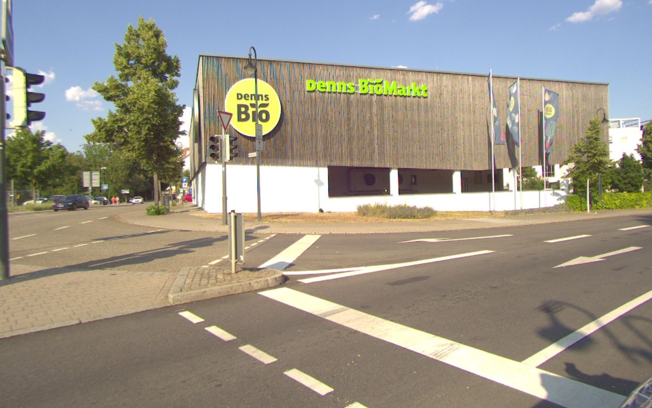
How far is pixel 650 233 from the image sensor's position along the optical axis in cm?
1405

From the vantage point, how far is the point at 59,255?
28.9 ft

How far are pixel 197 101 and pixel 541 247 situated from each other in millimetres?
18294

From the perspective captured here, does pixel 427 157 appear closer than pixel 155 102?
No

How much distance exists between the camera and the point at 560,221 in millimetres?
18411

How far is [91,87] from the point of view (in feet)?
65.5

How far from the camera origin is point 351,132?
23992mm

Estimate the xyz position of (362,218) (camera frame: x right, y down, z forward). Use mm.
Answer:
(1608, 598, 18351)

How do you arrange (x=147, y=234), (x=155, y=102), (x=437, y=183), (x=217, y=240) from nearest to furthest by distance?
(x=217, y=240) → (x=147, y=234) → (x=155, y=102) → (x=437, y=183)

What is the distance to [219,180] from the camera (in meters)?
21.5

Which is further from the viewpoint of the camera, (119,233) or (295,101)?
(295,101)

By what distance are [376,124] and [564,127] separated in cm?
1454

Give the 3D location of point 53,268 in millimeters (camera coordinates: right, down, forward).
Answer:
(-4850, 1107, 7272)

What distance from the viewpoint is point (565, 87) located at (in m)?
29.3

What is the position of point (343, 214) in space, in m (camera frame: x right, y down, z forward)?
(0.84, 0.50, 20.63)

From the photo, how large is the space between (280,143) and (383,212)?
22.7 ft

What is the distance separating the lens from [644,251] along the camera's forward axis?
1000cm

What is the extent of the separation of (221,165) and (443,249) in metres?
14.6

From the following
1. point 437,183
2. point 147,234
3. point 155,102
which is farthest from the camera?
point 437,183

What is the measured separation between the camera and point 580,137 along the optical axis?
29875mm

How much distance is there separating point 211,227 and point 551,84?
25859mm

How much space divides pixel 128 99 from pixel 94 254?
1286 centimetres

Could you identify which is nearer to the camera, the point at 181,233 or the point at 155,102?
the point at 181,233
